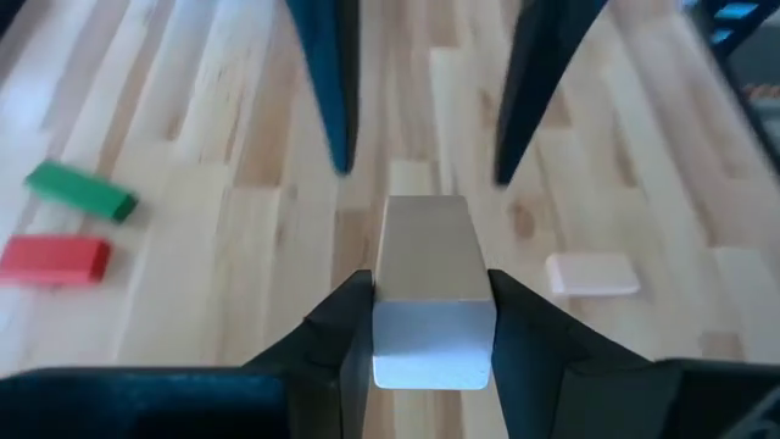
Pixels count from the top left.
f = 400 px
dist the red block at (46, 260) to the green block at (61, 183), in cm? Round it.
around 6 cm

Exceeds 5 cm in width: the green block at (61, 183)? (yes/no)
no

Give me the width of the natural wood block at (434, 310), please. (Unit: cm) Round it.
around 3 cm

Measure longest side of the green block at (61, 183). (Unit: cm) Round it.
around 8 cm

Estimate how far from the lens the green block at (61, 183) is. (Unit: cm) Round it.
around 29 cm

